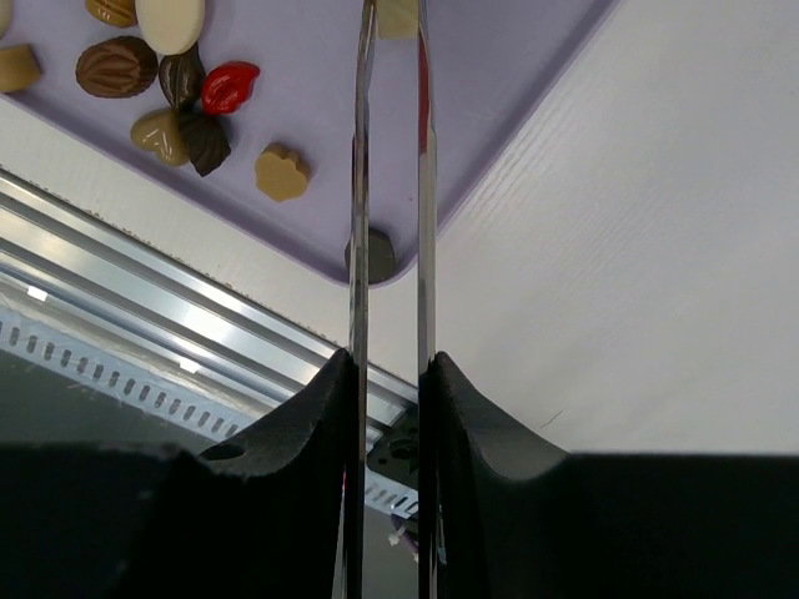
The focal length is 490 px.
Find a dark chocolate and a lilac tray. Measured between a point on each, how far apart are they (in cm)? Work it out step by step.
Dark chocolate: pixel (181, 71), depth ≈ 22.0 cm
Lilac tray: pixel (501, 50), depth ≈ 22.3 cm
Gap in the image plane ≈ 14.6 cm
Depth gap = 22.3 - 22.0 = 0.3 cm
Straight-line distance = √(gap in the image plane² + depth gap²) = √(14.6² + 0.3²) = 14.6 cm
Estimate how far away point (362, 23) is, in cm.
20.9
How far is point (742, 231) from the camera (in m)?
0.272
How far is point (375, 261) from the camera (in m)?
0.267
